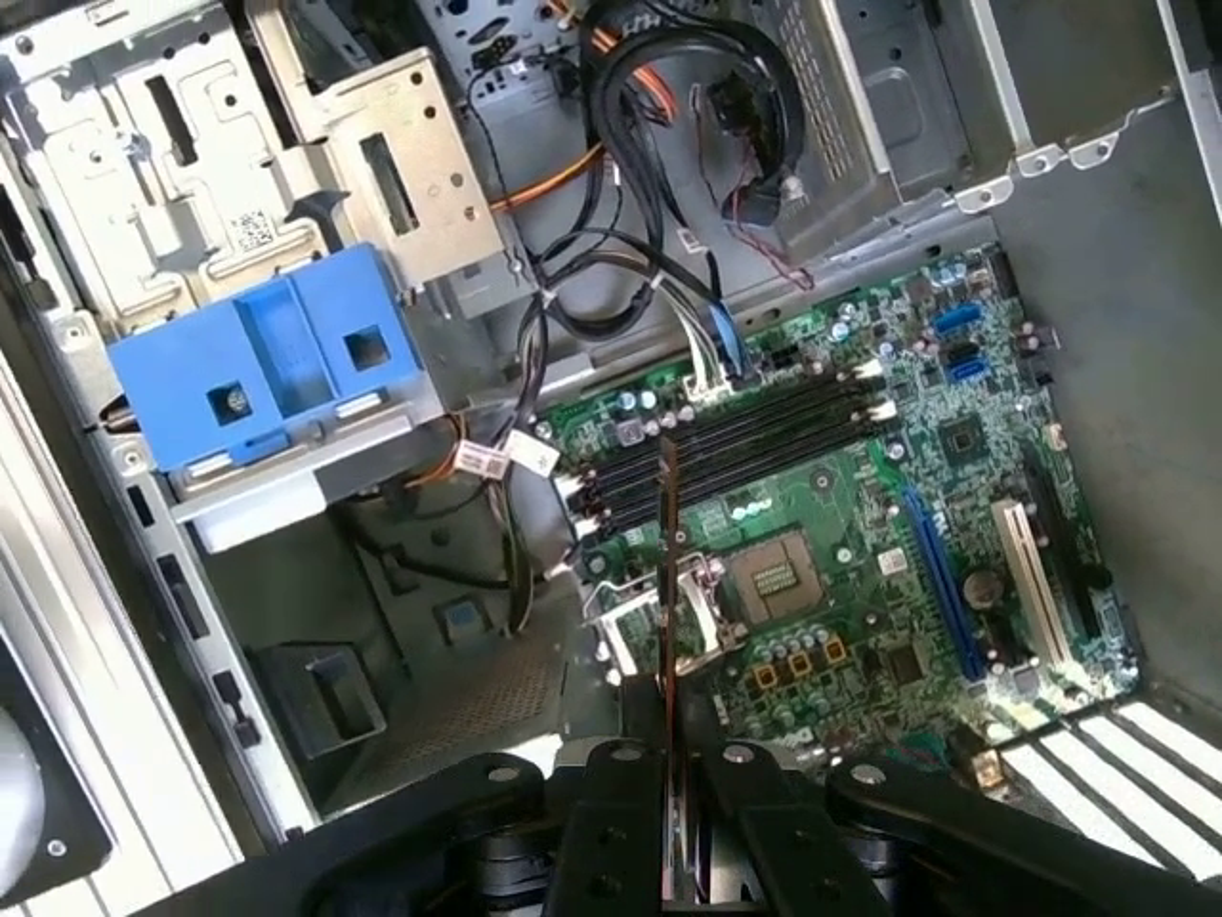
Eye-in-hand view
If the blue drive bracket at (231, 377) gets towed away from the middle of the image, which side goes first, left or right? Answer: left
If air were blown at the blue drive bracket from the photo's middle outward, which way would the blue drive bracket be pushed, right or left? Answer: left
